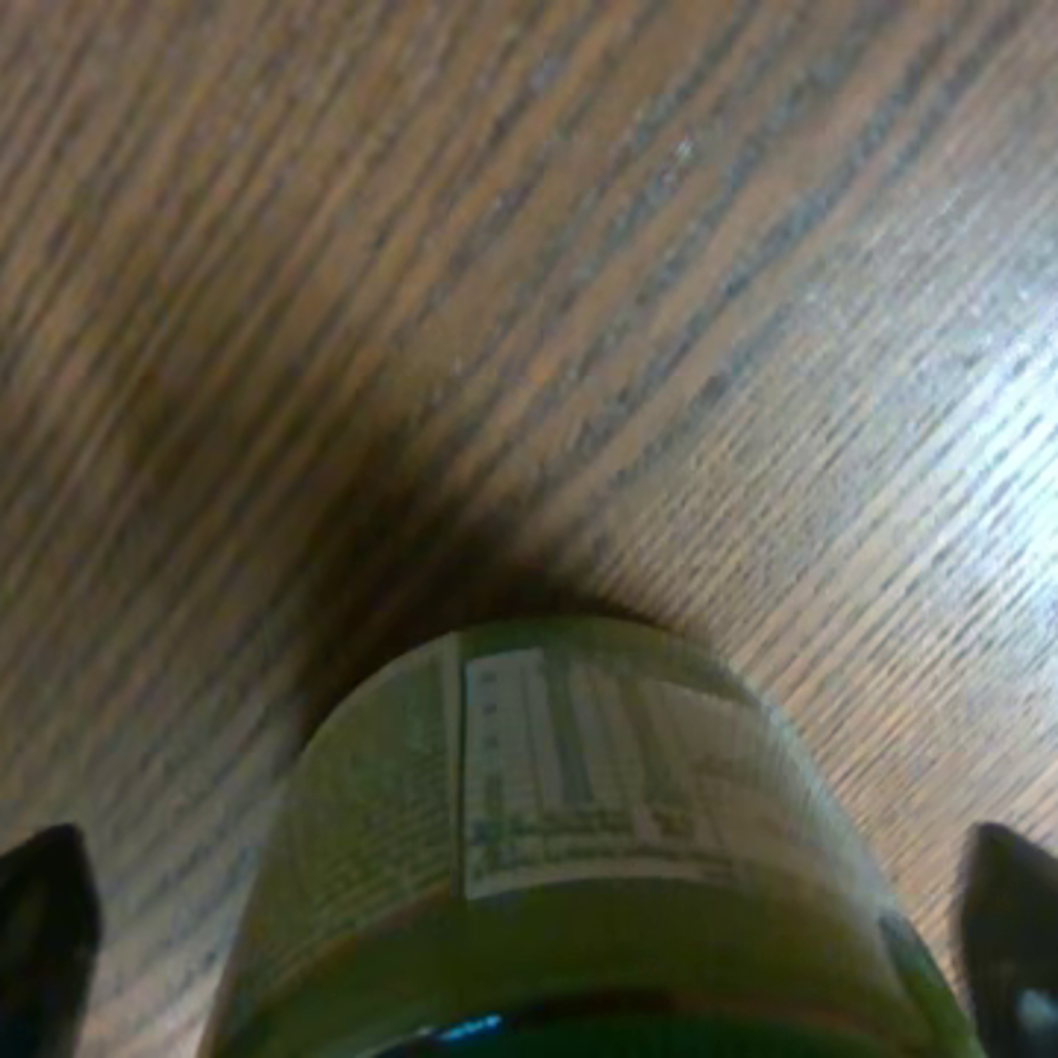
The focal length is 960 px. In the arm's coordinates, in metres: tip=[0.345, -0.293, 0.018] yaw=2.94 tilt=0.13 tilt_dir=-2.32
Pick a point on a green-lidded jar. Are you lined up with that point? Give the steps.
Green-lidded jar: at (574, 880)
Where the gripper would land: (520, 736)
Offset right in the image: about 0.001 m
Offset up in the image: about 0.018 m, after correcting for the viewing angle (in raw pixels, the point is below the landing spot)
Image right, in the arm's axes = (cos(yaw), sin(yaw)) = (cos(2.94), sin(2.94)) = (-0.980, 0.200)
Image up, in the arm's axes = (-sin(yaw), cos(yaw)) = (-0.200, -0.980)
Move = offset right * image right + offset up * image up = 0.001 * (-0.980, 0.200) + 0.018 * (-0.200, -0.980) = (-0.005, -0.017) m
Target = tip + move = (0.345, -0.293) + (-0.005, -0.017) = (0.340, -0.310) m
Length of the move = sqrt((-0.005)^2 + (-0.017)^2) = 0.018 m
Lined up (within 0.02 m)? 0.018 < 0.02, so yes
